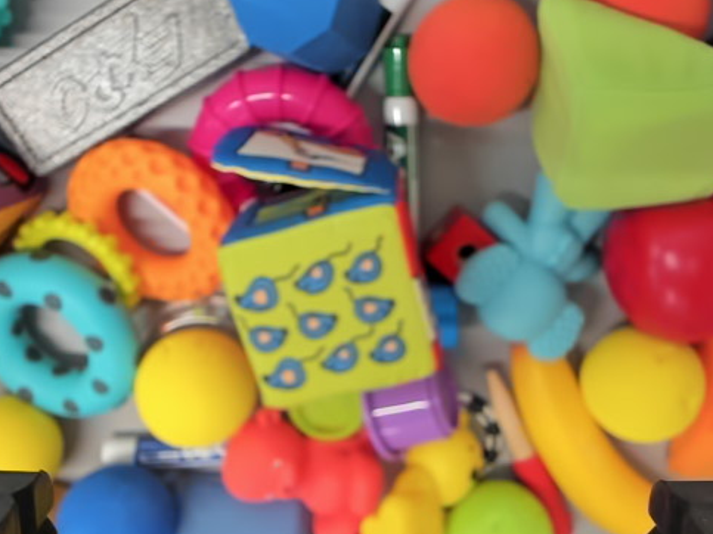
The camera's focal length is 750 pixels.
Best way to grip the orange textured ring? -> Pinch one side of the rim, one jaw through the hole.
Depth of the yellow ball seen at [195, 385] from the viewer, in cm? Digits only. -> 36.8
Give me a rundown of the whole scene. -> A crowded pile of colorful toys and small items covers a light surface, seen from above. There are rings, balls, markers, a toy banana and a printed cube near the middle. Dark gripper parts show in the two bottom corners.
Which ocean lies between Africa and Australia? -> The Indian Ocean lies between Africa and Australia.
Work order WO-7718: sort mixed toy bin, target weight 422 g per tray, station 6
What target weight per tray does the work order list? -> 422 g
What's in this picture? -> A gripper camera's view of a cluttered heap of bright toys, with balls, rings, markers and a cube printed with small blue shapes.
